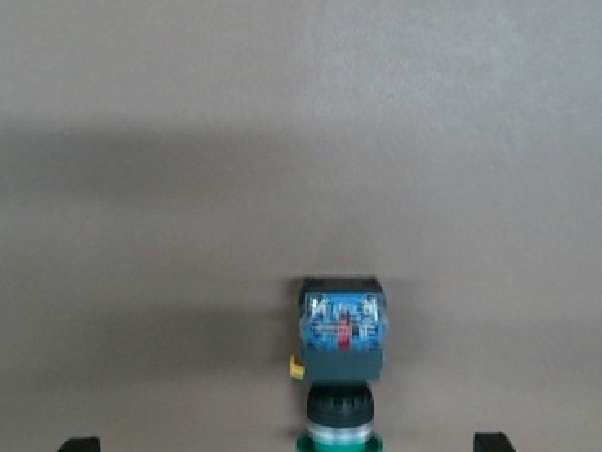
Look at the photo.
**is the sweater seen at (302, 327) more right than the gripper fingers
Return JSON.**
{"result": null}

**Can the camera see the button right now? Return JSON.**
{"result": true}

